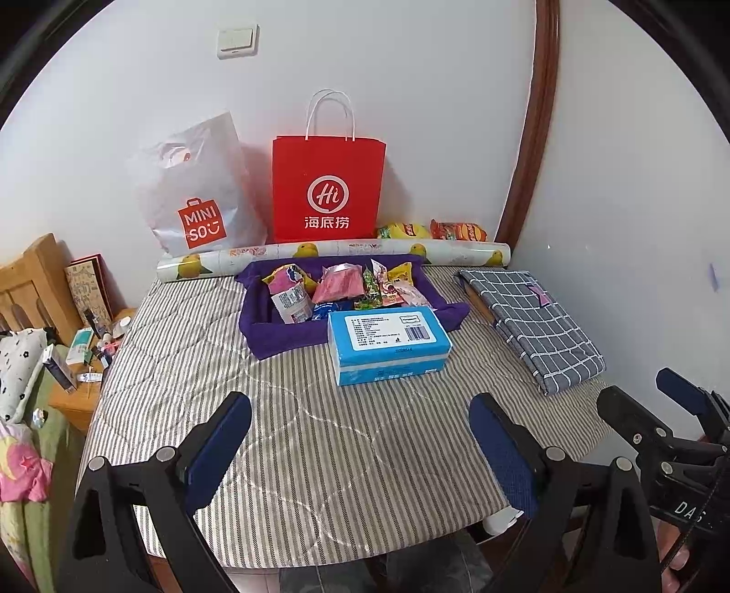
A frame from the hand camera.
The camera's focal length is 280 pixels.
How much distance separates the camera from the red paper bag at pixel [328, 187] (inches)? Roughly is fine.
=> 21 inches
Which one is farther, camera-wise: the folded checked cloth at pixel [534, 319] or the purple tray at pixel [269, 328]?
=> the folded checked cloth
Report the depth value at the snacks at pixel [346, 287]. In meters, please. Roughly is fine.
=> 0.45 meters
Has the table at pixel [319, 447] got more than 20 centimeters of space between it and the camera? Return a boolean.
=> true
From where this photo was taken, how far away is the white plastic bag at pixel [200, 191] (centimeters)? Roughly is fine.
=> 43 centimeters
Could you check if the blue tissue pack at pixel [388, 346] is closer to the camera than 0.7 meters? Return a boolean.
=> true
